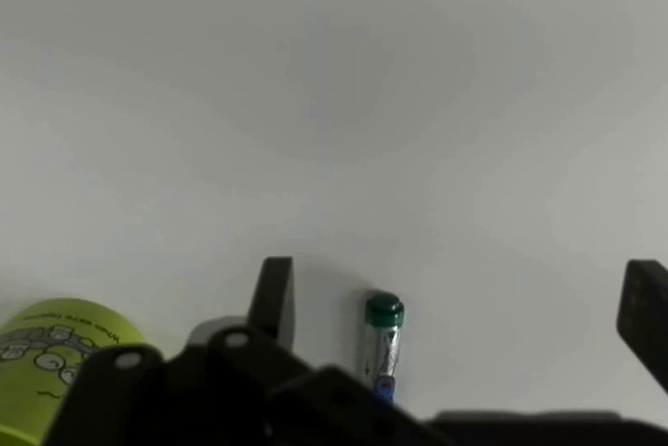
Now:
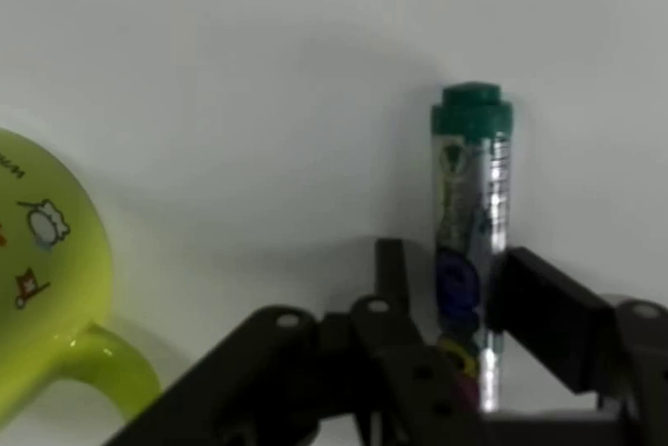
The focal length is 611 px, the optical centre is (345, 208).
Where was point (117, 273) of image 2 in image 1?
hidden
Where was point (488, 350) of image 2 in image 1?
hidden
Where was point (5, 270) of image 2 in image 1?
hidden
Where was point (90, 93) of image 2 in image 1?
[147, 285]
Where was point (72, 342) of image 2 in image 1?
hidden
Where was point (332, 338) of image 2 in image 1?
on the gripper
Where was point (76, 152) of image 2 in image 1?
[136, 315]
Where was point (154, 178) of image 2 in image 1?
[182, 328]
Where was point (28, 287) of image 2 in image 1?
hidden
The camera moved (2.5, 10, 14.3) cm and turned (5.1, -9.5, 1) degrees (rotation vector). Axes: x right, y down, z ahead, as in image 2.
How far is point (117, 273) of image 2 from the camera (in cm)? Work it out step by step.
In image 1: hidden, so can't triangulate
Depth by eye ~ 18.5 cm
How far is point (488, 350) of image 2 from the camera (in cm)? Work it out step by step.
In image 1: hidden, so can't triangulate
Depth by eye ~ 15.9 cm
